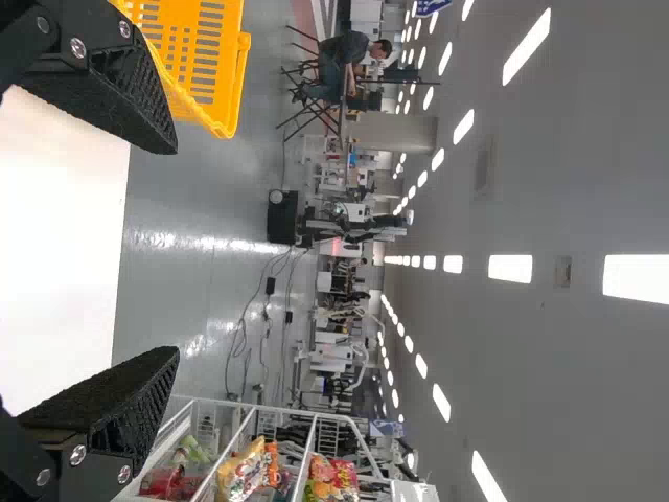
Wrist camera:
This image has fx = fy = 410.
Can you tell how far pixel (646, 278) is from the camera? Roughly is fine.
About 8 feet

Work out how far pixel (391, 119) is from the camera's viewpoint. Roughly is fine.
About 28 feet

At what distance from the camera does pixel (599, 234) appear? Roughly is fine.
About 9 feet

